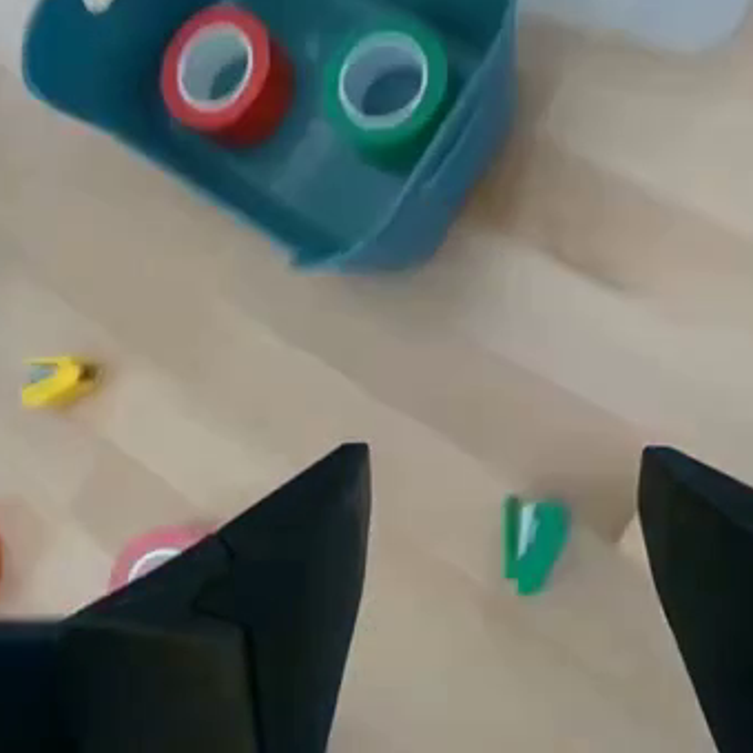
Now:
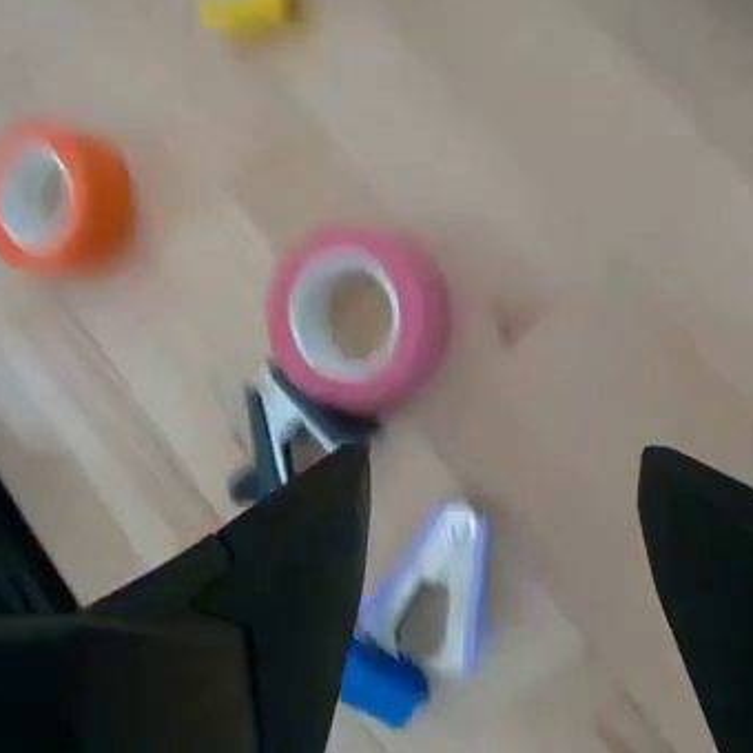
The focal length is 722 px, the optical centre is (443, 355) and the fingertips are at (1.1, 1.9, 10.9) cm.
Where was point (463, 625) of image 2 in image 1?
out of view
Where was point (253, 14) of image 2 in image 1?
[61, 389]
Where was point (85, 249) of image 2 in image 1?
out of view
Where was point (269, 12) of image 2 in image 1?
[71, 385]
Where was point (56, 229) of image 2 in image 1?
out of view
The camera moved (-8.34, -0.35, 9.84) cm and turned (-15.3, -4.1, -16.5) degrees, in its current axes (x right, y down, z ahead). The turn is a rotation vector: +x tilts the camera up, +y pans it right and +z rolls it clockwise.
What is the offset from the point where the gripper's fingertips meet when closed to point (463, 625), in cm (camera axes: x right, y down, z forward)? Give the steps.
Same point in image 1: out of view, so can't triangulate
Estimated depth ≈ 25.3 cm
Right of the camera = (x - centre x) * depth / focal length = (463 - 443) * 25.3 / 722 = 0.7 cm
Down from the camera = (y - centre y) * depth / focal length = (625 - 355) * 25.3 / 722 = 9.5 cm
Offset = (right, down, depth) - fingertips = (0.7, 9.5, 25.3) - (1.1, 1.9, 10.9) = (-0.4, 7.6, 14.4) cm
If I closed now, would that point be between the fingertips? no
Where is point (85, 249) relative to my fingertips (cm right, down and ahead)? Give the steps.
Same point in image 1: out of view, so can't triangulate
Estimated depth ≈ 29.6 cm
Right of the camera = (x - centre x) * depth / focal length = (85 - 443) * 29.6 / 722 = -14.7 cm
Down from the camera = (y - centre y) * depth / focal length = (249 - 355) * 29.6 / 722 = -4.3 cm
Offset = (right, down, depth) - fingertips = (-14.7, -4.3, 29.6) - (1.1, 1.9, 10.9) = (-15.8, -6.2, 18.7) cm
If I closed now, would that point be between the fingertips? no
